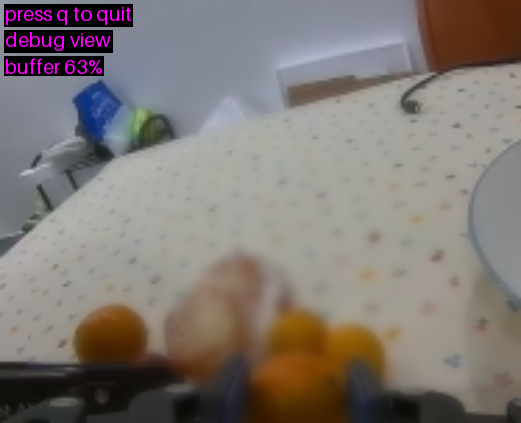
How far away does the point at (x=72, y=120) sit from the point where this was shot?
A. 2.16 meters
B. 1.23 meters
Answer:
A
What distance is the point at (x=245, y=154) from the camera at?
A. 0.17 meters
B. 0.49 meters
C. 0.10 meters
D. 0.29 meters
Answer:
B
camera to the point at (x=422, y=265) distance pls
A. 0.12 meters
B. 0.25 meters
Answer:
B
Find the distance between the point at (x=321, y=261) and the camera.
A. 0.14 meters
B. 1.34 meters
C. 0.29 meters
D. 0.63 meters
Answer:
C
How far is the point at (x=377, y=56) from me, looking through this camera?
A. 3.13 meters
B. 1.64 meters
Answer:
B
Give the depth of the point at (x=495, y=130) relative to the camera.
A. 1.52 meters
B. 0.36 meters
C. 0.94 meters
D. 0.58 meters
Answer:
B
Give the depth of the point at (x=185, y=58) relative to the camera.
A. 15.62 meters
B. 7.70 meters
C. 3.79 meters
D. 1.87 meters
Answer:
D
